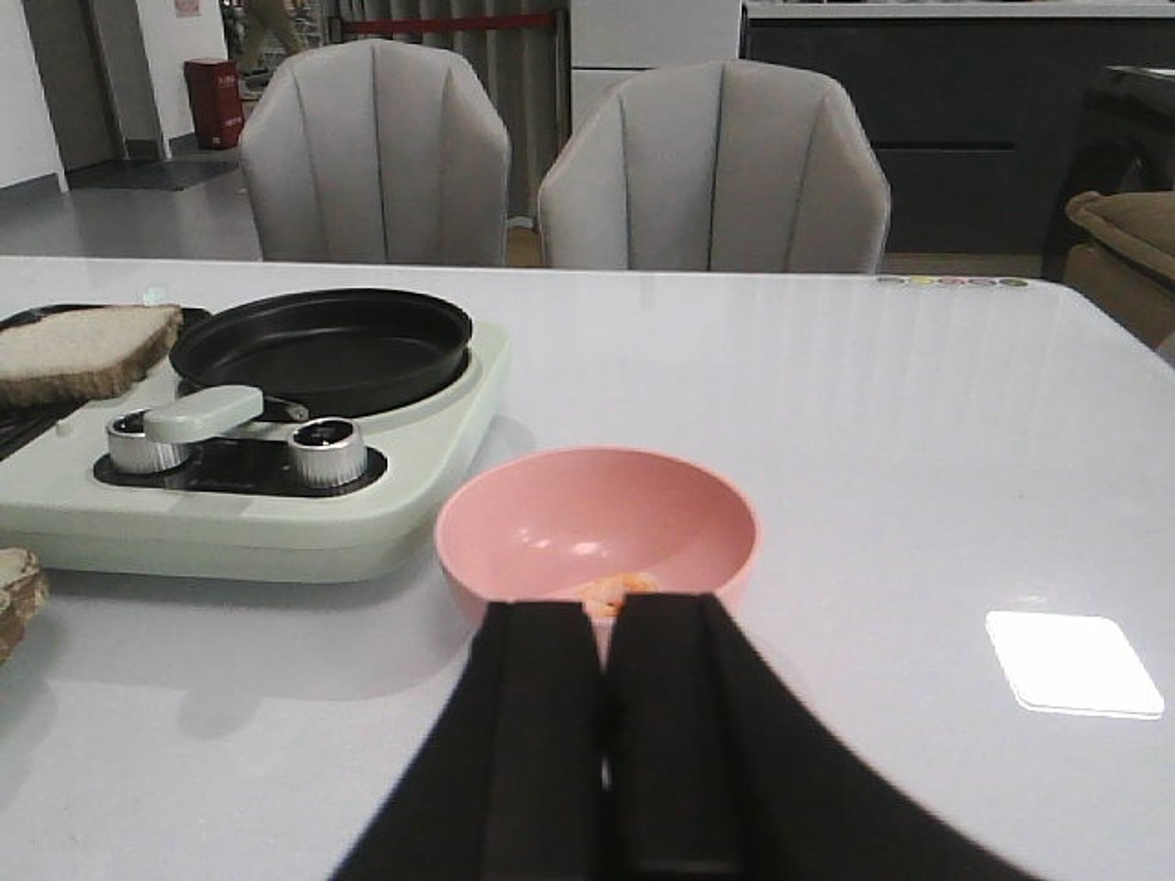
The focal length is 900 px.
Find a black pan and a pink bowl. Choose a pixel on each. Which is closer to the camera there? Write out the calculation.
Black pan: at (353, 349), depth ≈ 56.1 cm
Pink bowl: at (544, 524), depth ≈ 41.7 cm
Depths: 41.7 < 56.1
Closer: pink bowl
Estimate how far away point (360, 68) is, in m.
1.721
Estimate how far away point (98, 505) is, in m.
0.386
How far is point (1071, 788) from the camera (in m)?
0.319
